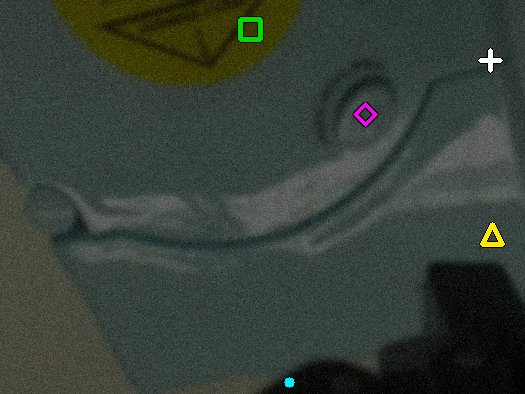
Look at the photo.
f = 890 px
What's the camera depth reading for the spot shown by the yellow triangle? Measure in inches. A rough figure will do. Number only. 9
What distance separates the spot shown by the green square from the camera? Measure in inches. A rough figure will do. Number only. 9
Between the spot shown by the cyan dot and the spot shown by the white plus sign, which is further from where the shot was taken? spot shown by the white plus sign
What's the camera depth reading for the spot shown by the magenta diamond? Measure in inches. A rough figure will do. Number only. 9
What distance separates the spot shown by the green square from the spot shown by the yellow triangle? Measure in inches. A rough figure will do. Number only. 3
